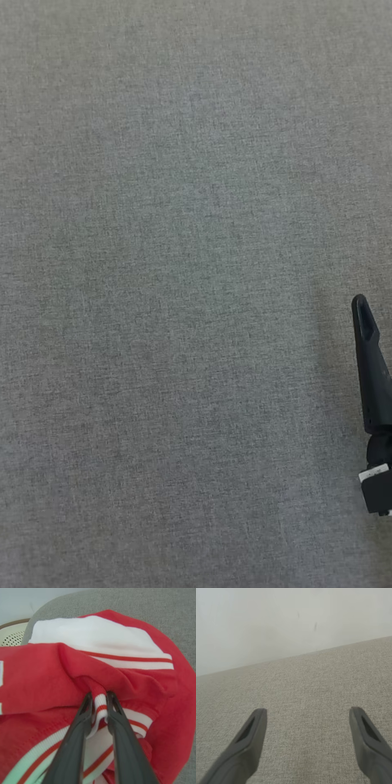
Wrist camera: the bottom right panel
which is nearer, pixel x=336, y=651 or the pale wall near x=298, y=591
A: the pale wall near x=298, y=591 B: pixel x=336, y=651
B
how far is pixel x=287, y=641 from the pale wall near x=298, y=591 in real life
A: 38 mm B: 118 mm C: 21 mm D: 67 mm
B
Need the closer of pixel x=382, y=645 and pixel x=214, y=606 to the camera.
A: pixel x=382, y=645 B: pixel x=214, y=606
A
